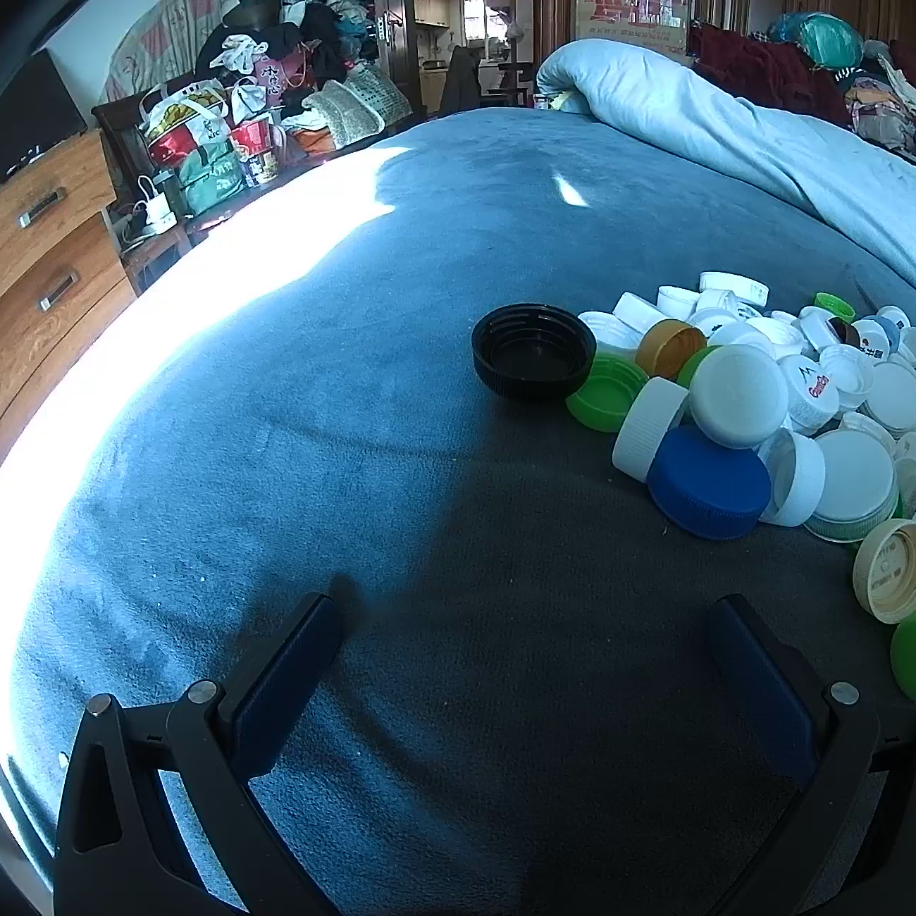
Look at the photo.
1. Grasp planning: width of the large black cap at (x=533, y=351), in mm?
40
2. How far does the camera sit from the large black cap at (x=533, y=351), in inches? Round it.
6
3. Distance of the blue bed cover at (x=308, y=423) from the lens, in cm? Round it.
15
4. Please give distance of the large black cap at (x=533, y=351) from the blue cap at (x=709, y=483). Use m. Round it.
0.07
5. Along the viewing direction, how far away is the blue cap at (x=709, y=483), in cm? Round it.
12
